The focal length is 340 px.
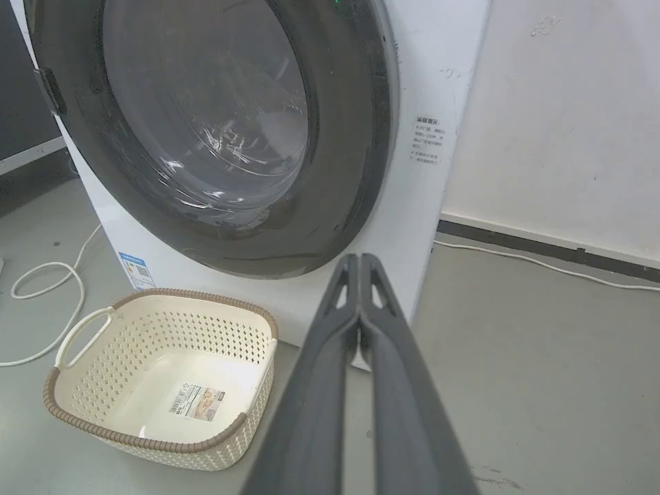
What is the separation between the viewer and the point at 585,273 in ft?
2.763

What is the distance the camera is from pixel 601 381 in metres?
0.620

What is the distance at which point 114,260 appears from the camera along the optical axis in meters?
0.900

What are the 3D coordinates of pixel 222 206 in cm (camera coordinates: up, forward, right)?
(5.9, 48.9, -15.3)

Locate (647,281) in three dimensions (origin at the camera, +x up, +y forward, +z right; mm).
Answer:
(-91, 814, 839)

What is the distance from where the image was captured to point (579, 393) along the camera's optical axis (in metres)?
0.604

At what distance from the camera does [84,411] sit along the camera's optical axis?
51.2cm

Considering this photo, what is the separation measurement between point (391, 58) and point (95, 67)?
0.399m

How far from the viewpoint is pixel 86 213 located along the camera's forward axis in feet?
3.538

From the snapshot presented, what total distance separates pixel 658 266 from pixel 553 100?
0.526 metres

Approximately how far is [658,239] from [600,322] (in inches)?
10.73

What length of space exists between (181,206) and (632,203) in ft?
3.171

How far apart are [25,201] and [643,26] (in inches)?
67.73

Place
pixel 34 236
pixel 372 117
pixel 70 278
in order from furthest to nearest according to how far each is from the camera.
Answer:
1. pixel 34 236
2. pixel 70 278
3. pixel 372 117

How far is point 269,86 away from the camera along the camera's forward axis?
41.2cm

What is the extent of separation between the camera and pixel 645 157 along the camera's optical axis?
675 mm

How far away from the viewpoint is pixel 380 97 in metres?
0.278

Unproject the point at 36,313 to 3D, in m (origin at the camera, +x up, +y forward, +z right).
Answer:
(-0.147, 0.761, -0.652)

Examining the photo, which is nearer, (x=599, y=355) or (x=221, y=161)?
(x=221, y=161)

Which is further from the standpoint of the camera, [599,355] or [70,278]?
[70,278]

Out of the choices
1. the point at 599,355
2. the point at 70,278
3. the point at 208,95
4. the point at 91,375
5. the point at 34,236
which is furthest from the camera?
the point at 34,236

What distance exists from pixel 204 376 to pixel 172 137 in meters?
0.422
